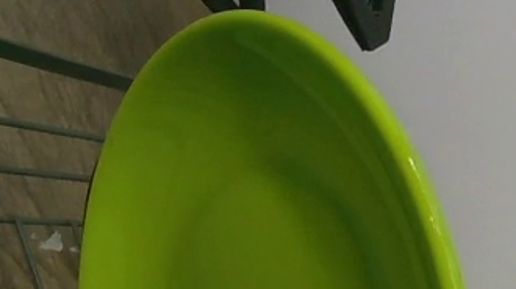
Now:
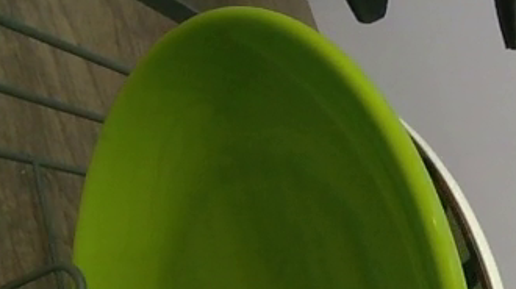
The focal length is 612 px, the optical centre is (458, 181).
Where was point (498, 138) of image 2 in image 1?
[451, 123]
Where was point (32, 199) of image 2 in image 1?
out of view
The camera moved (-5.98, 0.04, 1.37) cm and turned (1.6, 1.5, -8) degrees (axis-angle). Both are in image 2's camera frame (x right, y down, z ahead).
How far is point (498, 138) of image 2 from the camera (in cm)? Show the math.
Match in image 1: (451, 123)
Lens distortion: small
Without the rotation = (451, 123) rotated by (-1.6, -1.5, 8) degrees = (442, 139)
Parallax in x = 442 - 498 = -56 px
Pixels from centre = 442 - 458 = -16 px
Depth = (focal length * move right - pixels from centre * move ahead) / parallax = (612 * (-5.98) - (-16) * 1.37) / (-56) = (-3659.76 - (-21.92)) / (-56) = -3637.84 / (-56) = 65.0 cm
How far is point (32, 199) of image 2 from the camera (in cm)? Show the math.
Match in image 1: out of view, so can't triangulate
Estimated depth ≈ 27.2 cm
